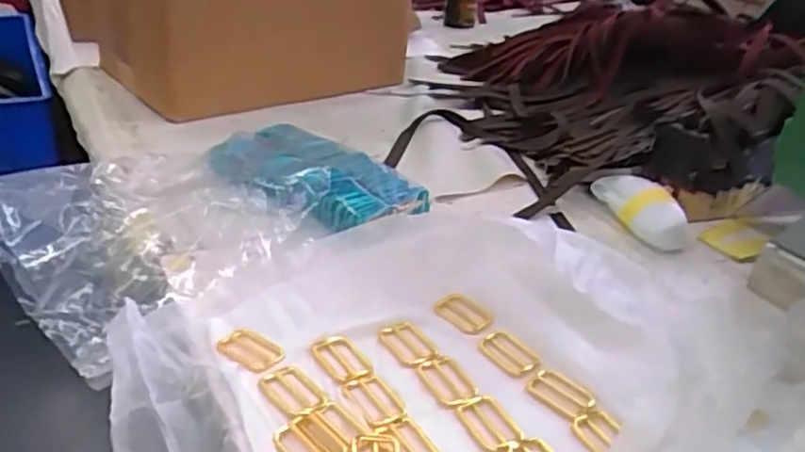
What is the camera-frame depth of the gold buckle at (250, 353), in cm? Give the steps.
Edges: (226, 335), (277, 364)
Actual size across the view ≈ 4.1 cm
Size in pixels = √((277 - 226)² + (364 - 335)²) = 59 px
Focal length ≈ 690 px
Depth = focal length × actual size / size in pixels = 690 × 4.1 / 59 = 47.9 cm
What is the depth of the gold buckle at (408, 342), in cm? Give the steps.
Edges: (386, 325), (423, 362)
Actual size across the view ≈ 3.9 cm
Size in pixels = √((423 - 386)² + (362 - 325)²) = 52 px
Depth = focal length × actual size / size in pixels = 690 × 3.9 / 52 = 51.8 cm
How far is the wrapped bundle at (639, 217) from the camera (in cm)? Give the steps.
Edges: (607, 176), (681, 249)
Actual size across the view ≈ 10.8 cm
Size in pixels = √((681 - 607)² + (249 - 176)²) = 104 px
Depth = focal length × actual size / size in pixels = 690 × 10.8 / 104 = 71.7 cm
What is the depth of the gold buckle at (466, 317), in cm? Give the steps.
Edges: (441, 299), (486, 329)
Actual size across the view ≈ 4.4 cm
Size in pixels = √((486 - 441)² + (329 - 299)²) = 54 px
Depth = focal length × actual size / size in pixels = 690 × 4.4 / 54 = 56.2 cm
